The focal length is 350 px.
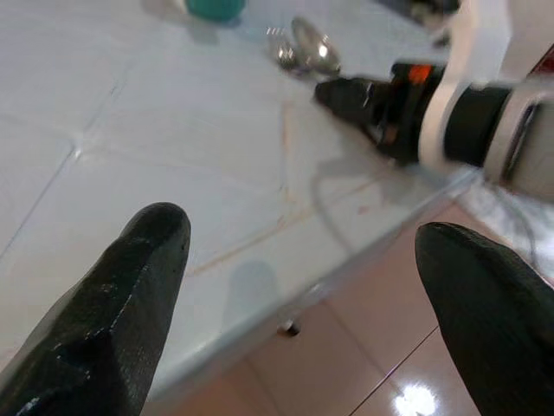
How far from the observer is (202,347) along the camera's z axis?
5.24 inches

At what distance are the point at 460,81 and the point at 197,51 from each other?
7.83 inches

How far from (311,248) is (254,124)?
0.100 m

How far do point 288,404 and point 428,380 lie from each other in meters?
0.377

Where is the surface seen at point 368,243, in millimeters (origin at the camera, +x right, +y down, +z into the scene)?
(48, 20, 192)

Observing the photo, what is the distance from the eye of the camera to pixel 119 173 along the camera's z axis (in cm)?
17.6

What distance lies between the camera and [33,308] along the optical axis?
0.124m

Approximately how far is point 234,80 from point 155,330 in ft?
0.750

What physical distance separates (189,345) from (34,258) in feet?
0.228

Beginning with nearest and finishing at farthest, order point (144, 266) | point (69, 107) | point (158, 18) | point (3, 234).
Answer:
point (144, 266) → point (3, 234) → point (69, 107) → point (158, 18)

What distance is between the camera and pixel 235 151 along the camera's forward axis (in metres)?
0.212

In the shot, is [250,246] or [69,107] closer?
[250,246]

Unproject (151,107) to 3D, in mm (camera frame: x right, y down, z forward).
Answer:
(-80, -63, 219)

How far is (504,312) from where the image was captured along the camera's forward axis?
0.215 feet

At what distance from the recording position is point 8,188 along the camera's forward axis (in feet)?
0.509

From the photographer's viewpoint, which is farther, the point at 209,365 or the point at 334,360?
the point at 334,360

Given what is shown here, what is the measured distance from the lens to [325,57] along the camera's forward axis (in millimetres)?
310

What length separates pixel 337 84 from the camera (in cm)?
24.6

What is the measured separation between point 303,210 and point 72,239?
0.111 meters

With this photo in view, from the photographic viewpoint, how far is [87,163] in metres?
0.176

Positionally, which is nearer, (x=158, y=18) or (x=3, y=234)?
(x=3, y=234)

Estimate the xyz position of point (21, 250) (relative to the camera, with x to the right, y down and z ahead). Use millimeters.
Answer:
(-102, 17, 137)

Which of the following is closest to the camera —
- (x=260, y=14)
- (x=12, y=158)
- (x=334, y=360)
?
(x=12, y=158)
